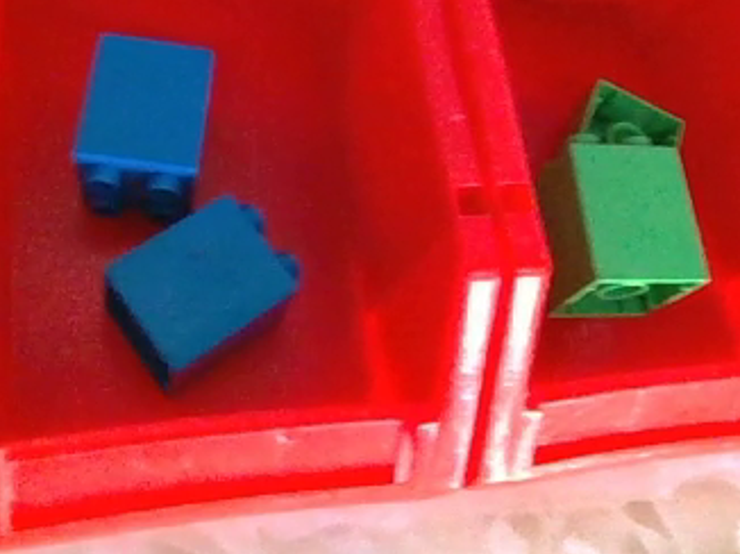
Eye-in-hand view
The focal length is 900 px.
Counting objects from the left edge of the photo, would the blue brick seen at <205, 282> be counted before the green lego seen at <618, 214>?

Yes

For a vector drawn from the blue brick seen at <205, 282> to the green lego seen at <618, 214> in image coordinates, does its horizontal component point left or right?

Right

